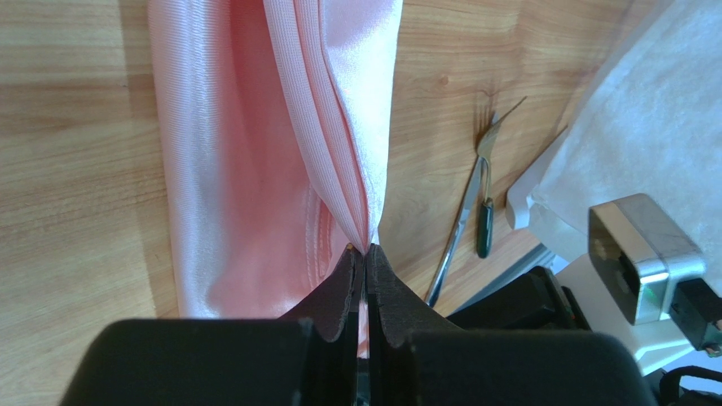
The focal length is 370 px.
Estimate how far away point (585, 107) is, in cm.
34.7
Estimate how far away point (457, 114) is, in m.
0.237
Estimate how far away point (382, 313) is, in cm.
8.1
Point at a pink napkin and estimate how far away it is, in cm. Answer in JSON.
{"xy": [256, 219], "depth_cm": 15.5}
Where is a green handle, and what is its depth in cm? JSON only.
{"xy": [485, 229], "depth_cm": 34.2}
